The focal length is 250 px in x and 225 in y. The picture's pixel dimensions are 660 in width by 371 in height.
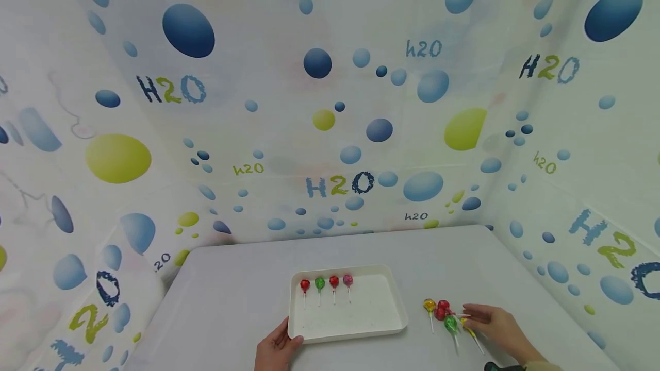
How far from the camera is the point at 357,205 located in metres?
0.780

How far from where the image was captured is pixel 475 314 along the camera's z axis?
0.556 metres

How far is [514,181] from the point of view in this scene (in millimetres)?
759

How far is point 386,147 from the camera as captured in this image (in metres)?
0.657

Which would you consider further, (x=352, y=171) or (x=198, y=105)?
(x=352, y=171)

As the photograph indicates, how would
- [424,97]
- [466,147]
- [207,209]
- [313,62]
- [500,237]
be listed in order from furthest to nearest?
[500,237] > [207,209] > [466,147] > [424,97] > [313,62]

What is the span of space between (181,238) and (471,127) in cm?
90.2

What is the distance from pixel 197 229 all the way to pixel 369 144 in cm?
61.1

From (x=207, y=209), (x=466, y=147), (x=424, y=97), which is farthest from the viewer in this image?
(x=207, y=209)

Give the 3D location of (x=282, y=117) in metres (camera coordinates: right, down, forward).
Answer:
(-0.128, -0.173, 0.576)

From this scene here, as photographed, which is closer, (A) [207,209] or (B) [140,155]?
(B) [140,155]

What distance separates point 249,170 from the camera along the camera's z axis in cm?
66.2

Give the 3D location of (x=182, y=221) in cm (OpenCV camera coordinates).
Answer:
(-46.7, 12.5, 74.6)

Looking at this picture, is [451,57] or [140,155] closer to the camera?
[451,57]

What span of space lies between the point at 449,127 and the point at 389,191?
0.260m

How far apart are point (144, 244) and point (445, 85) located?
0.865 m

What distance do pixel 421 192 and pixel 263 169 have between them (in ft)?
1.571

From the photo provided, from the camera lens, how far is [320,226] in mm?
822

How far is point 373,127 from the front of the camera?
61.7cm

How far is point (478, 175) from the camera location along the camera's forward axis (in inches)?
31.57

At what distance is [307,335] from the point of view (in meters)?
0.567

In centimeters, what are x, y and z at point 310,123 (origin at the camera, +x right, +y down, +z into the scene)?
(-6.5, -16.3, 59.4)

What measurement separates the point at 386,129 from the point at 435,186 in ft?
0.905
